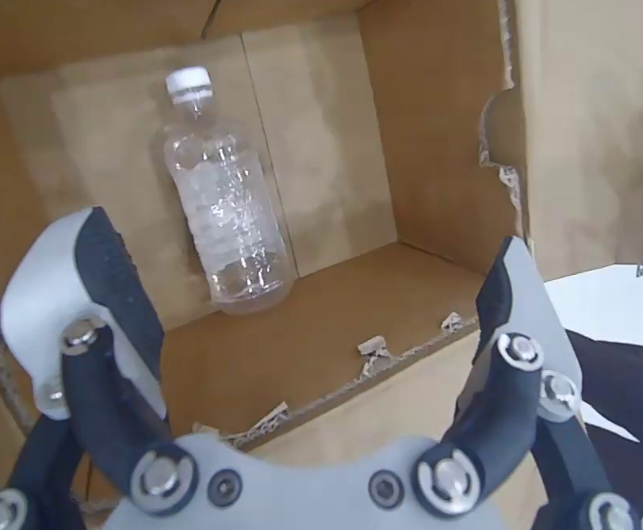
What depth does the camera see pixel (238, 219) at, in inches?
Roughly 11.5 in
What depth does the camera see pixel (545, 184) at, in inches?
Roughly 9.9 in
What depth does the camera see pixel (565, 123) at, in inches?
Roughly 9.2 in
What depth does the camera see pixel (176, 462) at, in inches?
Roughly 2.6 in
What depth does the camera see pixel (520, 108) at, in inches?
Roughly 9.1 in
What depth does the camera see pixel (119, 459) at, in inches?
Roughly 2.8 in
